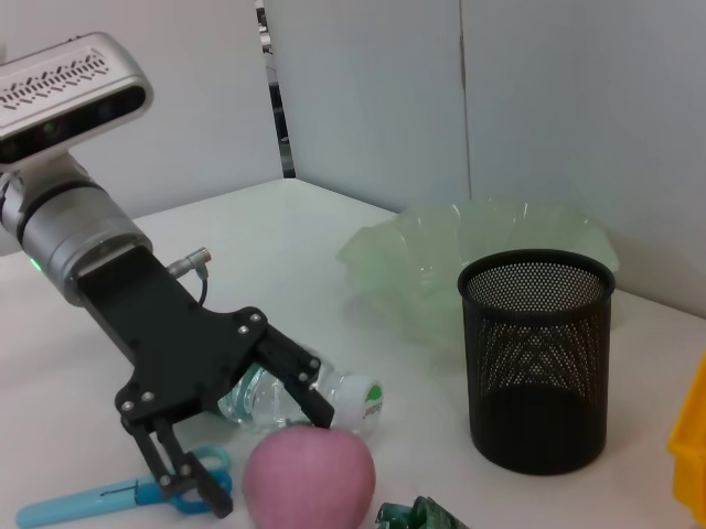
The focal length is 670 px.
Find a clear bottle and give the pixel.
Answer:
(265,399)

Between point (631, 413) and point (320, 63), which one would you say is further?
point (320, 63)

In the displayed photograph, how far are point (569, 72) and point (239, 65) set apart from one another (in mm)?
528

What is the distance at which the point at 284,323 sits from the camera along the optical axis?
22.96 inches

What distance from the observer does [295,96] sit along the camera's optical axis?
0.94 m

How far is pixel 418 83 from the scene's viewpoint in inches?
27.76

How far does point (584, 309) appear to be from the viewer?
13.13 inches

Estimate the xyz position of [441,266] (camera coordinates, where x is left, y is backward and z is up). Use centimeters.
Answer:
(-7.6, -62.1, 0.0)

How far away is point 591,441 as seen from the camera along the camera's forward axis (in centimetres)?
37.4

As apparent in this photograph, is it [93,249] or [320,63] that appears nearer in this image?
[93,249]

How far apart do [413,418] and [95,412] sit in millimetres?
232

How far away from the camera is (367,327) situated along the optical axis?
1.832ft

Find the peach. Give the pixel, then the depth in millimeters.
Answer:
(308, 473), 330 millimeters

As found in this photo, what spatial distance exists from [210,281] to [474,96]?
321 mm

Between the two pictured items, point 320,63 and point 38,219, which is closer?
point 38,219

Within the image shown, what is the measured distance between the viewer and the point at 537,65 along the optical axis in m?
0.57

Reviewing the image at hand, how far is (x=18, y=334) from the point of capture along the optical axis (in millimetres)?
620

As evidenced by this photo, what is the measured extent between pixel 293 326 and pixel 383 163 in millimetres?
307

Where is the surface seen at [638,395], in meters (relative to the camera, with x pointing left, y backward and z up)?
(-0.179, -0.434, -0.084)
